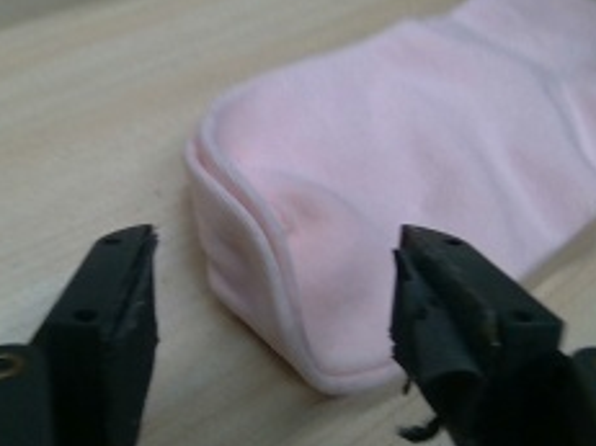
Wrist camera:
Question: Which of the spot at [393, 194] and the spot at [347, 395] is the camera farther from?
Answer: Looks like the spot at [393, 194].

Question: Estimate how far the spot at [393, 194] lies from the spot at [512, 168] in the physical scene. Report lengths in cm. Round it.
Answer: Best guess: 4 cm.

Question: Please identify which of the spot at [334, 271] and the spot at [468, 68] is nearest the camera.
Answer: The nearer one is the spot at [334, 271].

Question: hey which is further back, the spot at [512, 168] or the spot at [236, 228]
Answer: Farther: the spot at [512, 168]

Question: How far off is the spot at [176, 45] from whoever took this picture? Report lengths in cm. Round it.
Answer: It's about 17 cm away.

